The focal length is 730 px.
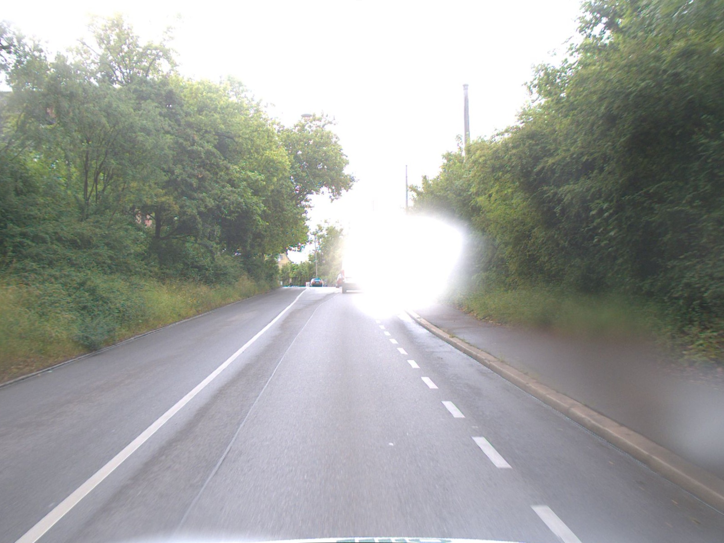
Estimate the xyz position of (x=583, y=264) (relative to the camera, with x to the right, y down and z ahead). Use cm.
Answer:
(440, -12, 1459)

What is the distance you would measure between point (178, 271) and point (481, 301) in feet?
53.2

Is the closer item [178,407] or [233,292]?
[178,407]

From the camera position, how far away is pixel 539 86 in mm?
12435

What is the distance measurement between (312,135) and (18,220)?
49.4 m

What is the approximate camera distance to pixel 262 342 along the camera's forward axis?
1596 centimetres

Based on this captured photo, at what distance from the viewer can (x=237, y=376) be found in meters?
10.9

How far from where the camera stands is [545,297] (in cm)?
1678

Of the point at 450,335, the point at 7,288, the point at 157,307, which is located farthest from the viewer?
the point at 157,307

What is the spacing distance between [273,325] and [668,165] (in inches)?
497

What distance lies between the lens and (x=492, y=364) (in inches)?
463

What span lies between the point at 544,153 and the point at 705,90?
5744mm

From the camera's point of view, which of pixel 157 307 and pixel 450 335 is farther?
pixel 157 307

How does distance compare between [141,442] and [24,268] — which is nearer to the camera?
[141,442]

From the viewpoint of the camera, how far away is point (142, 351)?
15.5 meters

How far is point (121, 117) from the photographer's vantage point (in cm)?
2074

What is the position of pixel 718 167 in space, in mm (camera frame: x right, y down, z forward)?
(4640, -1292, 9542)

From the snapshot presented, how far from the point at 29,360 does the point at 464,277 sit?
1870 centimetres

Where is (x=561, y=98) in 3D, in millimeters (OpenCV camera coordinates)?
(3342, -2756, 12253)

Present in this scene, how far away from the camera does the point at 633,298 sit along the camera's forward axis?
12662mm

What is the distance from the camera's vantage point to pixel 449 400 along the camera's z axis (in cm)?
875

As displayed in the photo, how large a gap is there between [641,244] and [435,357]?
3994 millimetres

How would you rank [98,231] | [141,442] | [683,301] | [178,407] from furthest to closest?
1. [98,231]
2. [683,301]
3. [178,407]
4. [141,442]
